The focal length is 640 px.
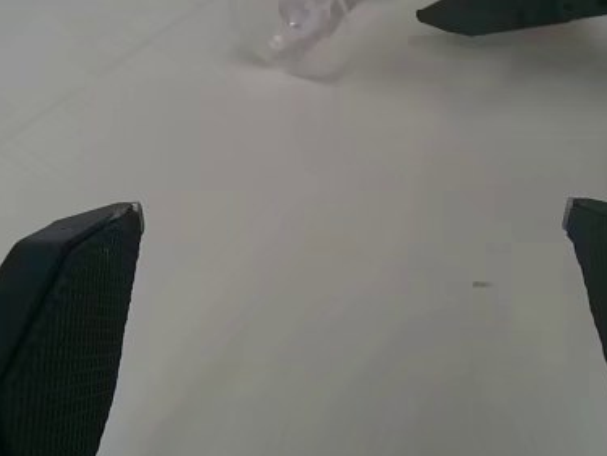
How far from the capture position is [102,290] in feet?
0.281

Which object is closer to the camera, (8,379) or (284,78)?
(8,379)

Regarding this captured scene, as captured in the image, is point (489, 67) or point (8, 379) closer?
point (8, 379)

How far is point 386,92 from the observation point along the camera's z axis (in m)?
0.324

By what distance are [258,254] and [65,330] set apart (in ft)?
0.600

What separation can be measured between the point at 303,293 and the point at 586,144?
0.150 m

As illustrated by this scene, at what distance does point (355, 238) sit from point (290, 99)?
100mm

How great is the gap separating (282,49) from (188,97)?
61 mm

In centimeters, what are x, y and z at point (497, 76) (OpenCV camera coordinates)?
(10.0, -7.8, 32.7)

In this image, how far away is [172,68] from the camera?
35.4 centimetres

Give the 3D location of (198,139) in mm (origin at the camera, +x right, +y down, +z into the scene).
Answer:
(-50, -43, 309)

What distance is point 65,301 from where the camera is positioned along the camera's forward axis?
2.86 inches

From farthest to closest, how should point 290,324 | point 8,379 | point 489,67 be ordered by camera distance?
point 489,67, point 290,324, point 8,379

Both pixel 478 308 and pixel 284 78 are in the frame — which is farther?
pixel 284 78

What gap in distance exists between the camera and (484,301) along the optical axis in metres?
0.234

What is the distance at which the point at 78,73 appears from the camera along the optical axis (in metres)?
0.356

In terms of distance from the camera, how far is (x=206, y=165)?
0.969 ft

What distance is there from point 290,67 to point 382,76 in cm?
5.1

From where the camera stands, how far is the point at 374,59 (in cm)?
34.5

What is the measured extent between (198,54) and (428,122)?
0.463 ft

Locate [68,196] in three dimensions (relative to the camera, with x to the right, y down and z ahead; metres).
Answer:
(-0.103, -0.014, 0.284)

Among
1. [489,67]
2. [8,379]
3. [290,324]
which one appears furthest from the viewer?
[489,67]

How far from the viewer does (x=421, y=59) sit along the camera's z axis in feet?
1.119
